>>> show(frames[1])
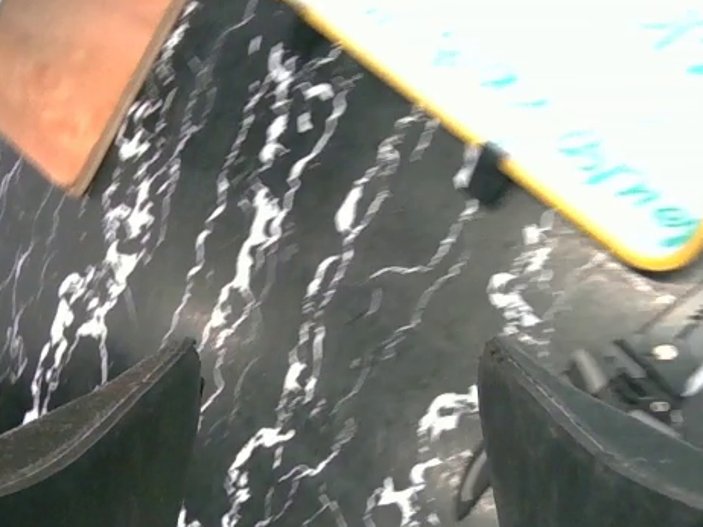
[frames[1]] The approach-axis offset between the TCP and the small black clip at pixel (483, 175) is 17.6 centimetres.
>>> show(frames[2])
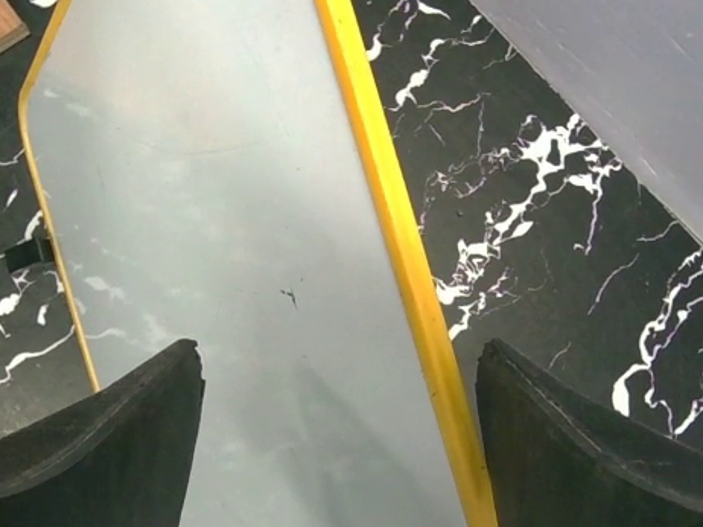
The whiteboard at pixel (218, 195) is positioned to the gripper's left.
